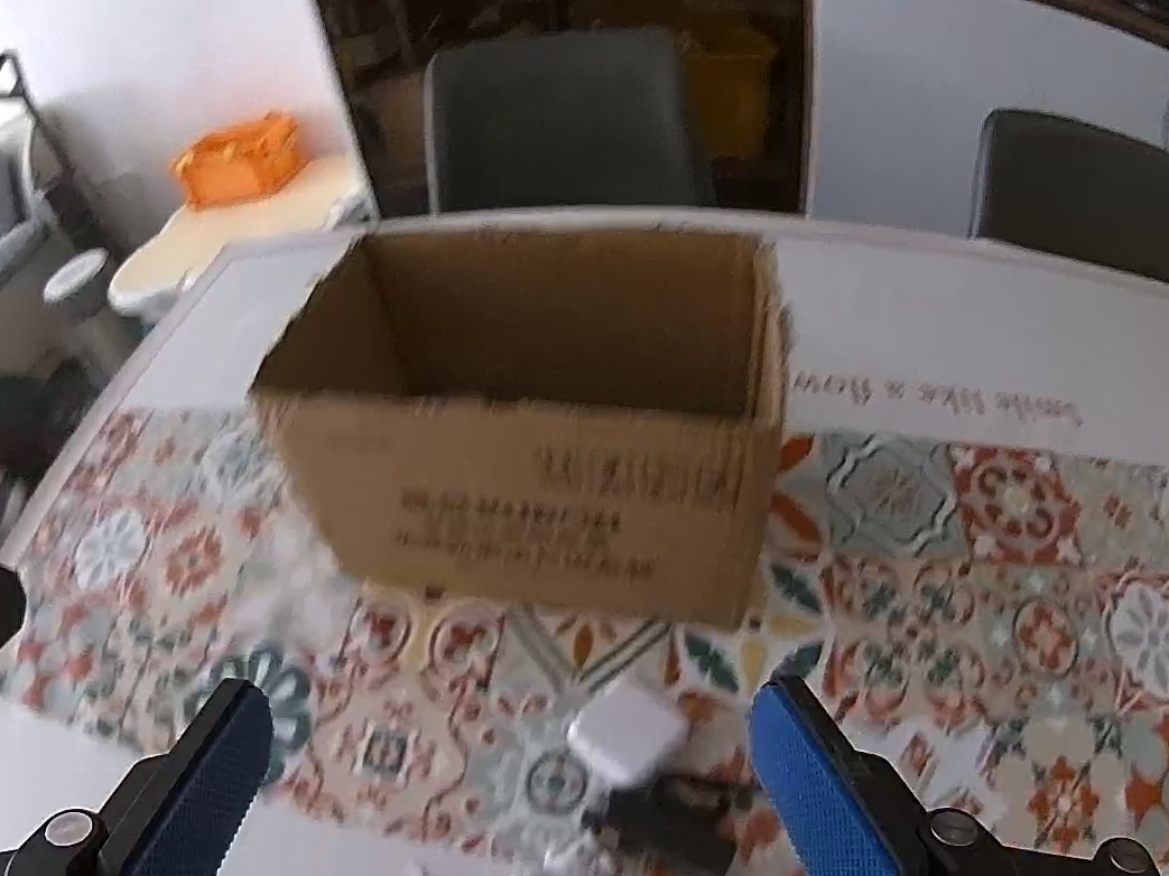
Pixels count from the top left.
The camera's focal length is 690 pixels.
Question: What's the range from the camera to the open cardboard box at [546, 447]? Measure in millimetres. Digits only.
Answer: 269

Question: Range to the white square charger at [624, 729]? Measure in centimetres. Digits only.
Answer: 30.0

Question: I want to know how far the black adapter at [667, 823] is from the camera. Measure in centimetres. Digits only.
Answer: 27.1

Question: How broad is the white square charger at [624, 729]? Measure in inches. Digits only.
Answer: 1.9

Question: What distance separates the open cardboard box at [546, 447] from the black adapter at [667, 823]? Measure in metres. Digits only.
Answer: 0.169

